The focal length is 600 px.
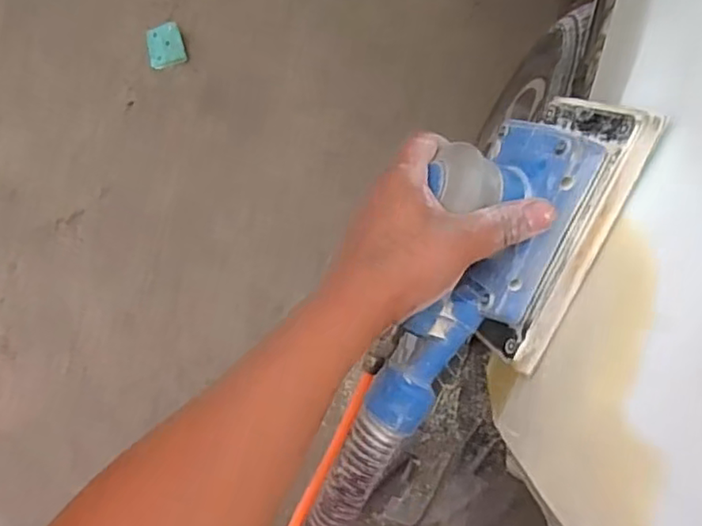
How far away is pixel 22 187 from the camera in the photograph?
1.117 m

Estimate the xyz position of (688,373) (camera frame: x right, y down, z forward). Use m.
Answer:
(0.169, 0.056, 0.335)

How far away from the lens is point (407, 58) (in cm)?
140.9

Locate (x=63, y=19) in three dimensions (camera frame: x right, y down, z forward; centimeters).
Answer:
(-61.6, -52.4, 120.6)

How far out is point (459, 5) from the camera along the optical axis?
56.18 inches

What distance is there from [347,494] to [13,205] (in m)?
0.995

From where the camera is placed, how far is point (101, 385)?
3.676 feet

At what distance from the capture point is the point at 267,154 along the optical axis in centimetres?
123.6

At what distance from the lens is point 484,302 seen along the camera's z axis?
39.3 centimetres

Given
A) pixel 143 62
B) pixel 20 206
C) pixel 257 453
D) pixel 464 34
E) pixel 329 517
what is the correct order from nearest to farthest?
pixel 257 453, pixel 329 517, pixel 20 206, pixel 143 62, pixel 464 34

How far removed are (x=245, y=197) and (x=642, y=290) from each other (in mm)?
942

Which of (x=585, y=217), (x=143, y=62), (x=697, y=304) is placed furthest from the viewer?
(x=143, y=62)

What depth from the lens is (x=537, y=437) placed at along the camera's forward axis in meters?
0.401

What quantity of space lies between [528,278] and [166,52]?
110.2 centimetres

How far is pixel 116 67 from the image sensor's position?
48.25 inches

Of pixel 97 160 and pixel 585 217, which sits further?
pixel 97 160

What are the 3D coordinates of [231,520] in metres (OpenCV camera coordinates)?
(-0.060, 0.128, 0.295)

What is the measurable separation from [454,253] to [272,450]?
14.6 centimetres

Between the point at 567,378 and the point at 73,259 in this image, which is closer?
the point at 567,378

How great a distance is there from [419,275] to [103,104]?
108.2 cm

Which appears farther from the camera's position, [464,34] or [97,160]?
[464,34]

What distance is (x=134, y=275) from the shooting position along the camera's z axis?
1156 mm

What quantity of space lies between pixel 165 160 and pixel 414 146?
92.2 cm
